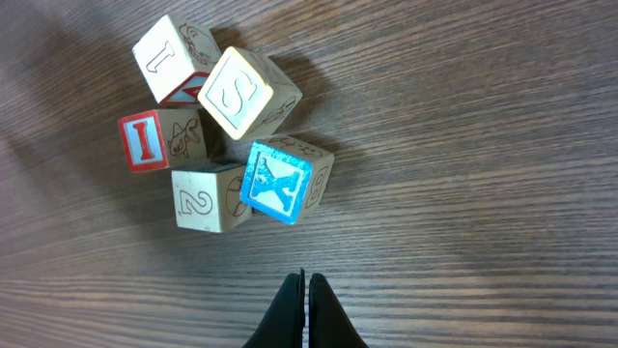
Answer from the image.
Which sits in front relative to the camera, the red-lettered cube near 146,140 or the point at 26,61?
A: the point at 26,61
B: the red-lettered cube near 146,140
B

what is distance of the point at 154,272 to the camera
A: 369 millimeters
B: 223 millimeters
B

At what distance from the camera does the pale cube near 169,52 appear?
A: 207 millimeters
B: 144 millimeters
B

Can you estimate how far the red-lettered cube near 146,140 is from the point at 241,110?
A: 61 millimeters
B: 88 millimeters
A

